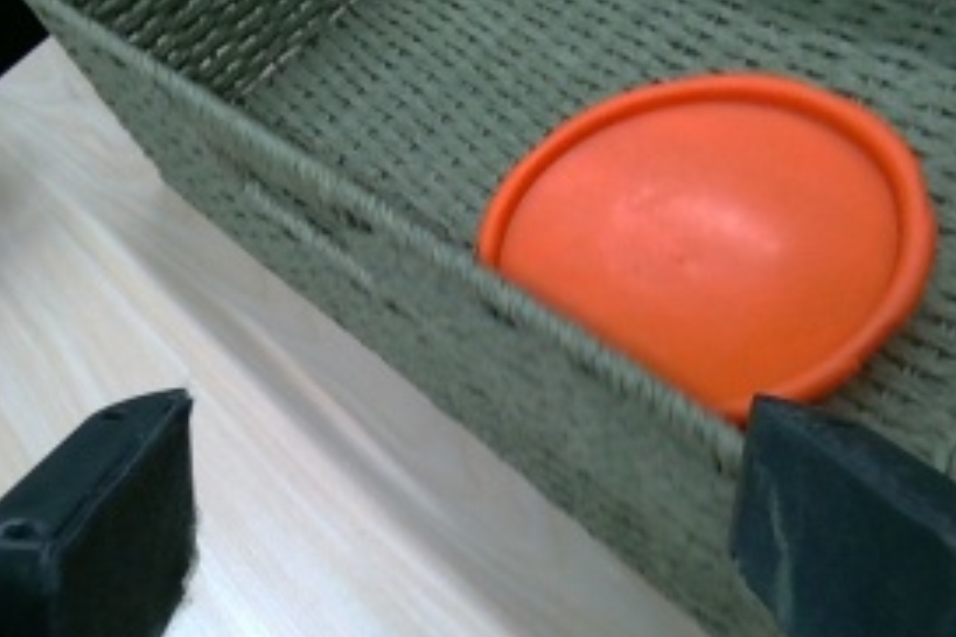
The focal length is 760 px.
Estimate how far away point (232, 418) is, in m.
0.326
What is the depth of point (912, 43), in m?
0.299
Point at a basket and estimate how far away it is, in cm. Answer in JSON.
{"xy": [334, 89], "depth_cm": 40.4}
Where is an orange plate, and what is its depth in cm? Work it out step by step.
Pixel: (712, 222)
Edge pixels: (572, 121), (897, 328)
Span in the image = sqrt((897 - 572)**2 + (328 - 121)**2) = 385 px
Actual span ~ 14.1 cm
Distance = focal length * actual span / span in the image = 760 * 14.1 / 385 = 27.8 cm
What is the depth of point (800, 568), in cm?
8.5
